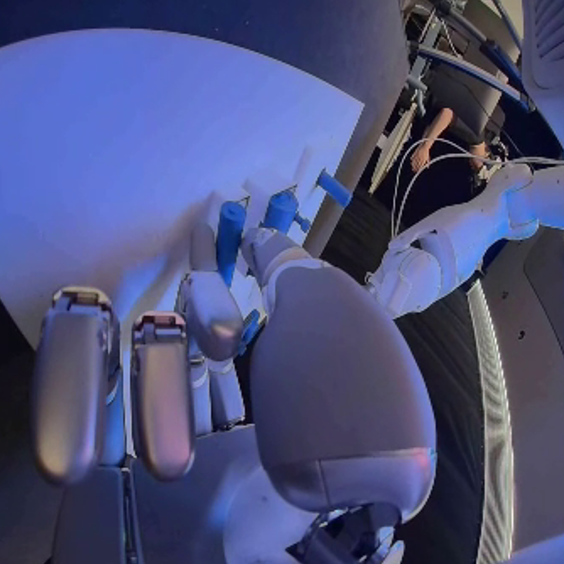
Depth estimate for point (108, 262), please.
8.2 centimeters
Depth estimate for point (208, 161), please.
10.8 centimeters
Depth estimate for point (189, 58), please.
6.8 centimeters
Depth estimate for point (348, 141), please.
32.0 centimeters
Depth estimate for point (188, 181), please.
10.3 centimeters
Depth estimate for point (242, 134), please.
12.0 centimeters
